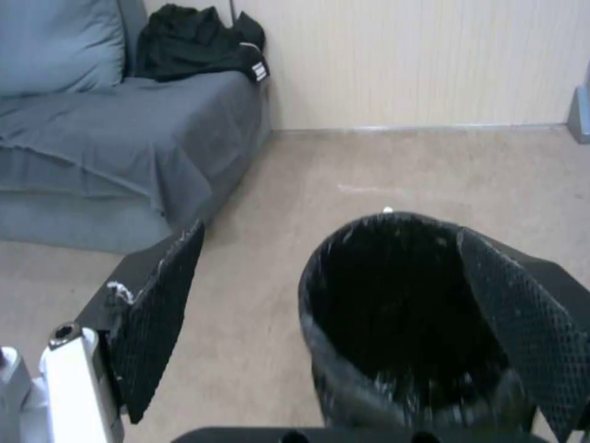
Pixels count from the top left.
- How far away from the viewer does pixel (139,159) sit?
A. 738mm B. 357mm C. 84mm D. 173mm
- A
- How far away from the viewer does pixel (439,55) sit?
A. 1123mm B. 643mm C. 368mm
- A
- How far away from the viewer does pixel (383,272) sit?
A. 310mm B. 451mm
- B
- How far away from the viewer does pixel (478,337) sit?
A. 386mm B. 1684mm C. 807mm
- A
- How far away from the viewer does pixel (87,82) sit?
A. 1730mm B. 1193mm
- B
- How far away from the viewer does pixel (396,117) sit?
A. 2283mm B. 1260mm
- B
